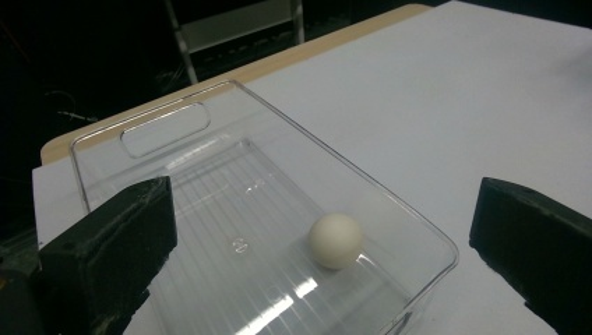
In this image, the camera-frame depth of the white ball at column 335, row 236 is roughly 22.0 cm.
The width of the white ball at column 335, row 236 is 3.9 cm.
